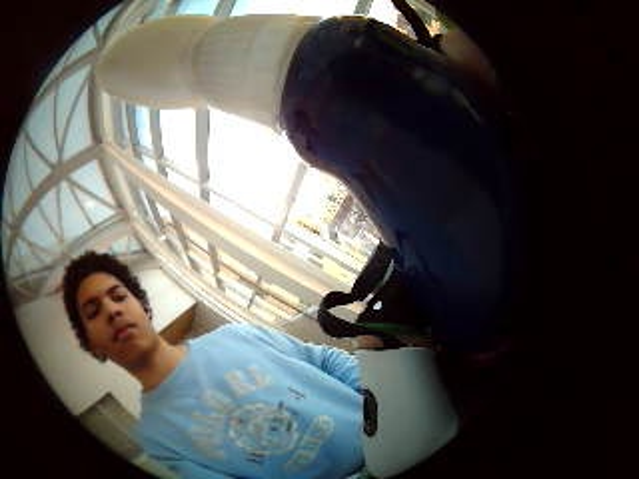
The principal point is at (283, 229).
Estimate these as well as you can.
Prompt: Can you tell if the point at (218, 230) is more than 0.64 m away from the camera?
Response: yes

Prompt: Can you tell if the point at (254, 264) is more than 2 m away from the camera?
Response: no

Prompt: Can you tell if the point at (152, 178) is more than 1 m away from the camera?
Response: yes

